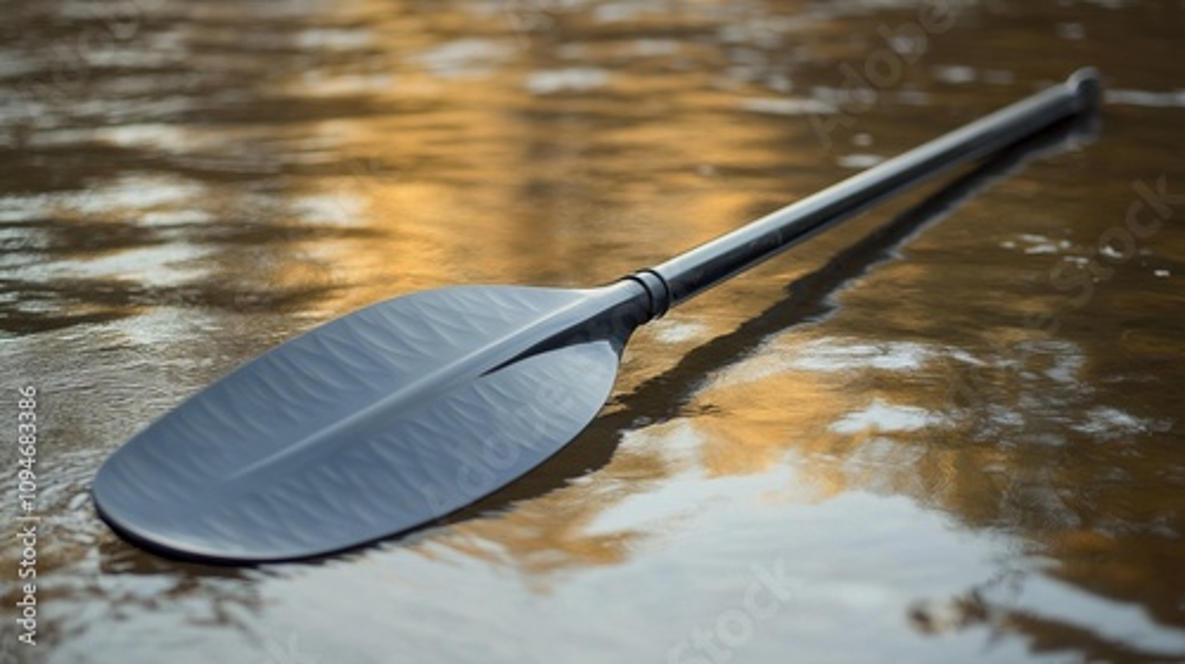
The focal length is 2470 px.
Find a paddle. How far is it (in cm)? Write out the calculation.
Position in the image: (449, 390)
Opposite edges: (122, 532), (1096, 98)
Apparent size = sqrt((1096 - 122)^2 + (532 - 98)^2) = 1066 px
Real size: about 86.9 cm
Distance = focal length * real size / apparent size = 2470 * 86.9 / 1066 = 201.4 cm
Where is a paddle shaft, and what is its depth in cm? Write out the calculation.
Position in the image: (859, 193)
Opposite edges: (650, 292), (1096, 84)
Apparent size = sqrt((1096 - 650)^2 + (292 - 84)^2) = 492 px
Real size: about 51.8 cm
Distance = focal length * real size / apparent size = 2470 * 51.8 / 492 = 260.1 cm
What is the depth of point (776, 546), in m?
1.900
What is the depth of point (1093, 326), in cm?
235.8
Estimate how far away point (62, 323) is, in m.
2.347
